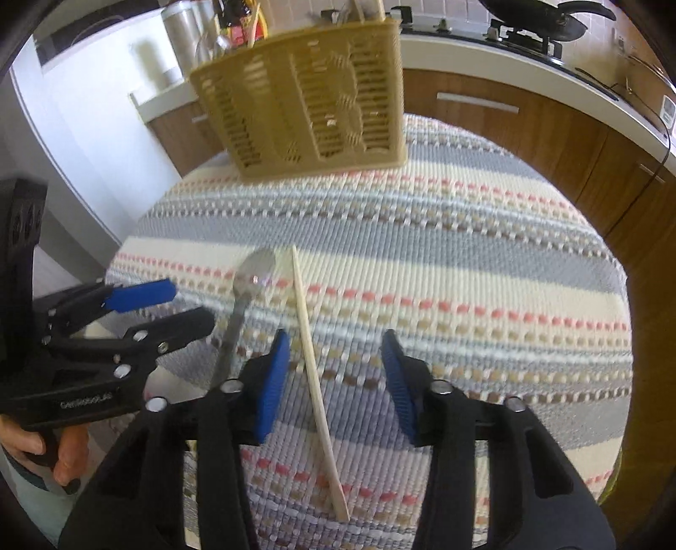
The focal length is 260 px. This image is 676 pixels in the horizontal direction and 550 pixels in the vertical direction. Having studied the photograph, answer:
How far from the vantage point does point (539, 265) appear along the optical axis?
0.526 ft

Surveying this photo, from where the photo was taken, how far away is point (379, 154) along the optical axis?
0.743 feet

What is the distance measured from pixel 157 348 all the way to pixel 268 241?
134mm

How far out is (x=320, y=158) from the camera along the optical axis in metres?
0.231

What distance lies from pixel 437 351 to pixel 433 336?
1.1 centimetres

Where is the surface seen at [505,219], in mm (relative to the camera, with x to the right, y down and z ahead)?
(145, -48, 186)

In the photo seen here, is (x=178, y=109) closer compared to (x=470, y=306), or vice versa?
(x=470, y=306)

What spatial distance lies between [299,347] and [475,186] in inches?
8.19

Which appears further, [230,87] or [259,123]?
[259,123]

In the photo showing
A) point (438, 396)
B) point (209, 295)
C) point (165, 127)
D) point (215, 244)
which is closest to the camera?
point (438, 396)

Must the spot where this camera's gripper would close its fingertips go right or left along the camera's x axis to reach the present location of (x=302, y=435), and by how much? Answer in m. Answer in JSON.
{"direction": "left", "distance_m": 0.022}

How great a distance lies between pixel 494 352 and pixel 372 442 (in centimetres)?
9.3

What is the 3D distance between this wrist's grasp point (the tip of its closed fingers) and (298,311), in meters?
0.056

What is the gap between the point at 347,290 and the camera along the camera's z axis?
0.179 metres

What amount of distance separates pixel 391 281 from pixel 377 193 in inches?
3.51

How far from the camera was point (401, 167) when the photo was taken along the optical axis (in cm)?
23.7

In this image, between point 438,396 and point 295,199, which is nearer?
point 438,396

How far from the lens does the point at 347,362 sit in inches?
6.09

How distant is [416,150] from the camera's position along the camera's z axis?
9.81 inches

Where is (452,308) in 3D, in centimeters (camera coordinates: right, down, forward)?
(7.6, 2.2, 15.9)

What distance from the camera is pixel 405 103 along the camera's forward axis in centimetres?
34.4

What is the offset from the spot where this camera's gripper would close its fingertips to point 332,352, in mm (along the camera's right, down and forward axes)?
(-4, 12, 30)

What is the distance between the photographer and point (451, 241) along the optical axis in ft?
0.608

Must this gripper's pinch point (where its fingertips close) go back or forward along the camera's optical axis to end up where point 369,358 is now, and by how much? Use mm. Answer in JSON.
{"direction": "forward", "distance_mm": 25}

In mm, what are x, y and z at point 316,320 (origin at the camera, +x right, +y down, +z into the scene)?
(-14, 30, 173)

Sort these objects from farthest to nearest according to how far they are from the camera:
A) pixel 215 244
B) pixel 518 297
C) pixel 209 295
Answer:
pixel 215 244
pixel 209 295
pixel 518 297

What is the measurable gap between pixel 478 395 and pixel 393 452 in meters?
0.061
